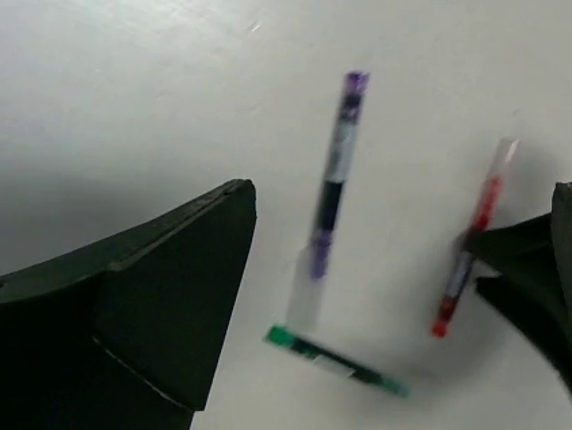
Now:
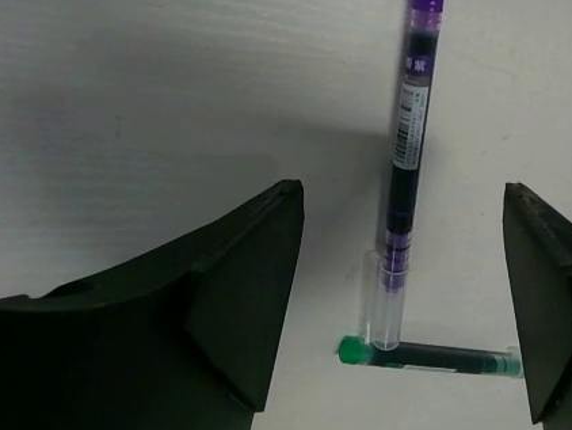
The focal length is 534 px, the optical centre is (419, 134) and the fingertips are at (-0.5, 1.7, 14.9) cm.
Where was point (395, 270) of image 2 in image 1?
[321, 264]
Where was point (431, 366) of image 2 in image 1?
[335, 363]
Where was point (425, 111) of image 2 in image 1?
[351, 145]
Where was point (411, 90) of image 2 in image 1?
[344, 128]
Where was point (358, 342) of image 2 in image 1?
[284, 331]
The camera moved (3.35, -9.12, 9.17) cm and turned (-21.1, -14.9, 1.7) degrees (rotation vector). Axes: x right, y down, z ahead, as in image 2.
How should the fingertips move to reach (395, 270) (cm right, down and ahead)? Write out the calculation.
Same point in image 1: (321, 264)
Lens distortion: small
Corrected for the turn = (321, 264) rotated by (21.1, 14.9, -1.7) degrees = (464, 64)
Shift in y = 64 − 270 = -206 px
Pixels from centre = 64 − 134 = -70 px
Depth = (focal length × move down − pixels from centre × move ahead) / shift = (534 × (-9.12) − (-70) × 9.17) / (-206) = (-4870.08 − (-641.9)) / (-206) = -4228.18 / (-206) = 20.5 cm
Right of the camera = (x − centre x) × depth / focal length = (395 − 419) × 20.5 / 534 = -0.9 cm
Down from the camera = (y − centre y) × depth / focal length = (270 − 134) × 20.5 / 534 = 5.2 cm
From the fingertips = (right, down, depth) − fingertips = (-0.9, 5.2, 20.5) − (-0.5, 1.7, 14.9) = (-0.4, 3.5, 5.6) cm
Would the fingertips close on that exact spot? no
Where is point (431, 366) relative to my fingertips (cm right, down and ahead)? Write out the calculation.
Same point in image 1: (335, 363)
Lens distortion: small
Corrected for the turn = (335, 363) rotated by (21.1, 14.9, -1.7) degrees = (481, 152)
Shift in y = 152 − 366 = -214 px
Pixels from centre = 152 − 134 = 18 px
Depth = (focal length × move down − pixels from centre × move ahead) / shift = (534 × (-9.12) − 18 × 9.17) / (-214) = (-4870.08 − 165.06) / (-214) = -5035.14 / (-214) = 23.5 cm
Right of the camera = (x − centre x) × depth / focal length = (431 − 419) × 23.5 / 534 = 0.5 cm
Down from the camera = (y − centre y) × depth / focal length = (366 − 134) × 23.5 / 534 = 10.2 cm
From the fingertips = (right, down, depth) − fingertips = (0.5, 10.2, 23.5) − (-0.5, 1.7, 14.9) = (1.0, 8.5, 8.6) cm
Would the fingertips close on that exact spot? no
